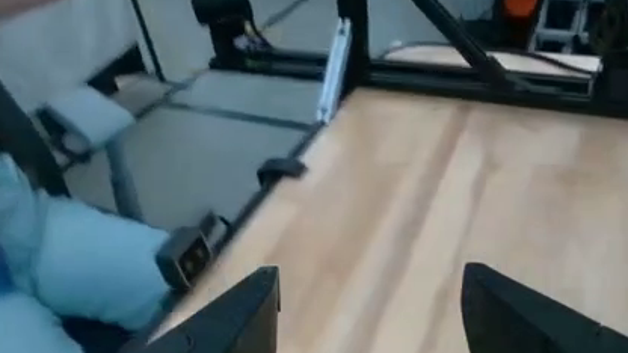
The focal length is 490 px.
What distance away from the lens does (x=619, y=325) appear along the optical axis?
1.295 ft

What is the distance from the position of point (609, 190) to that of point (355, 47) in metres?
0.393

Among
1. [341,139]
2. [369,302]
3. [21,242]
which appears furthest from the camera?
[21,242]

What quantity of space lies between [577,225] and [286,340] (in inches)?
12.44

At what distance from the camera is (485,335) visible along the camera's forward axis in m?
0.090

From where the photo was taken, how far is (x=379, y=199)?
558 mm

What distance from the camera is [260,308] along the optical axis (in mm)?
82

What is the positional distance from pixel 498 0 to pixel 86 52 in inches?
82.64

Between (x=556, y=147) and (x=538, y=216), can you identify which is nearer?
(x=538, y=216)

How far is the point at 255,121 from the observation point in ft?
7.624

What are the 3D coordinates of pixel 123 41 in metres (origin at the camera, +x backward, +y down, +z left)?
(-2.604, -0.708, 1.005)

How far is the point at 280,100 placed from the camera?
8.094 ft

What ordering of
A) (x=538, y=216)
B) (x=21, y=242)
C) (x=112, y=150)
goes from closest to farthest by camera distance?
(x=538, y=216) < (x=21, y=242) < (x=112, y=150)

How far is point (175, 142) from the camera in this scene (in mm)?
2248

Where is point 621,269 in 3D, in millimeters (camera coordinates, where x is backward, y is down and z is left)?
(-440, 86, -283)

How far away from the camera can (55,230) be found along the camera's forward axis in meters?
0.838

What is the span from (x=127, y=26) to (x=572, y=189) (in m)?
2.558

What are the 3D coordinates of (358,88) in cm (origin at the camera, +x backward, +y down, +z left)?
(-77.8, -13.8, -7.0)

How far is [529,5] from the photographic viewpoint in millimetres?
2480

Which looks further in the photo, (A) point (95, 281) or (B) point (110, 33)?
(B) point (110, 33)

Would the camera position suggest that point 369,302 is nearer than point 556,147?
Yes

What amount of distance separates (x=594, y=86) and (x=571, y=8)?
173.5 centimetres

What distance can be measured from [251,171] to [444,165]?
57.19 inches
